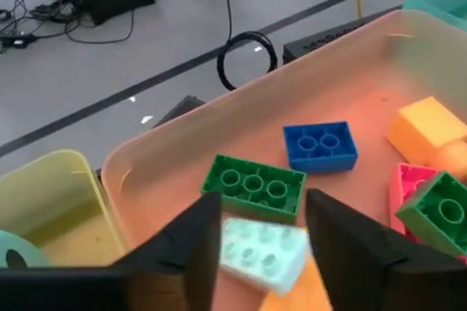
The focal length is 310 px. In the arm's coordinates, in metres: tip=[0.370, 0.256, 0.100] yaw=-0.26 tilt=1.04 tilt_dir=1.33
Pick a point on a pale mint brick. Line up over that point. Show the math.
Pale mint brick: pixel (259, 250)
Going straight down, the gripper lands at: (257, 264)
Gap right in the image ≈ 0.002 m
Gap up in the image ≈ 0.009 m
Image right, in the arm's axes = (cos(yaw), sin(yaw)) = (cos(-0.26), sin(-0.26)) = (0.966, -0.257)
Image up, in the arm's axes = (-sin(yaw), cos(yaw)) = (0.257, 0.966)
Move = gap right × image right + gap up × image up = 0.002 × (0.966, -0.257) + 0.009 × (0.257, 0.966) = (0.004, 0.008) m
Target = tip + move = (0.370, 0.256) + (0.004, 0.008) = (0.374, 0.264) m
Length of the move = √(0.004² + 0.008²) = 0.009 m
Already lined up (within 0.02 m)? 0.009 < 0.02, so yes
